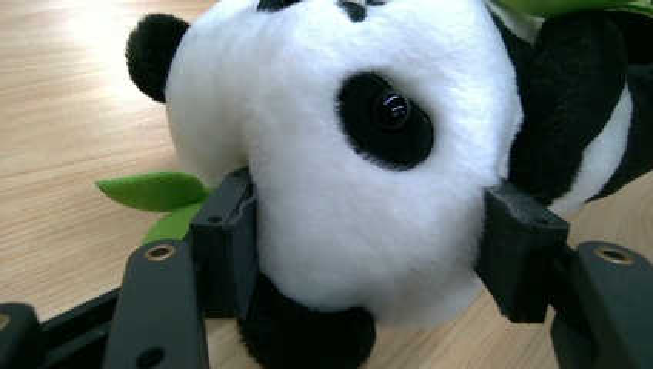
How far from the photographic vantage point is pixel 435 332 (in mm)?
146

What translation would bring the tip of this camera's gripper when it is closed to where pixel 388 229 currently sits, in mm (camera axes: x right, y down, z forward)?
(7, 10, -21)

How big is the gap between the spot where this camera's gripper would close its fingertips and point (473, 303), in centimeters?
9.6

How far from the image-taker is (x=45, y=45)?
0.638 ft

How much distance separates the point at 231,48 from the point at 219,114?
0.021 metres

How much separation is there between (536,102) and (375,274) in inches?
2.74

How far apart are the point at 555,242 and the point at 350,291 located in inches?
2.03

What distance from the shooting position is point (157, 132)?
176mm

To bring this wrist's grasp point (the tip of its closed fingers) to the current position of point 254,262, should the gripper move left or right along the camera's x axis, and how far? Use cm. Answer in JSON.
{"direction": "left", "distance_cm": 2.8}

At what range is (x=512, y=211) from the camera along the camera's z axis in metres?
0.073

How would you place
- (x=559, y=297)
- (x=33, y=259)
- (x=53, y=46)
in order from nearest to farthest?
(x=559, y=297), (x=33, y=259), (x=53, y=46)

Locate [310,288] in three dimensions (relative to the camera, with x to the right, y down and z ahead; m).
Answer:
(-0.005, 0.029, 0.094)

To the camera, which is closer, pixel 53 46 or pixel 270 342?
pixel 270 342

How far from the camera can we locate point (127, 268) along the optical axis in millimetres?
64

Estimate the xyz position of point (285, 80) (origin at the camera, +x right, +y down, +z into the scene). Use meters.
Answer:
(-0.011, -0.028, 0.089)

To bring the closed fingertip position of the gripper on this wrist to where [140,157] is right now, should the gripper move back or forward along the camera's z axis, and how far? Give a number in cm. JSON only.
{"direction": "forward", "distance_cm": 5.2}

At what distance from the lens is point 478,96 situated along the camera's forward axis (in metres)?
0.090

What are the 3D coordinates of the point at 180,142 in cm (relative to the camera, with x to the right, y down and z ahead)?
(-4.9, -1.4, 11.3)

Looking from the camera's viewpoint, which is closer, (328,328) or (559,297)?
(559,297)

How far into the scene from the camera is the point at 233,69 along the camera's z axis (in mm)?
100

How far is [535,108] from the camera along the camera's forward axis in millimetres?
98

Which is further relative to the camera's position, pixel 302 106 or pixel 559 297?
pixel 302 106

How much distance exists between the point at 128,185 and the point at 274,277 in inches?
2.69

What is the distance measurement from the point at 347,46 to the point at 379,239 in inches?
2.05

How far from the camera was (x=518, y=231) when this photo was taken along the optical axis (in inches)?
2.76

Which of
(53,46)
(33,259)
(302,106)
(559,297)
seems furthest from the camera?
(53,46)
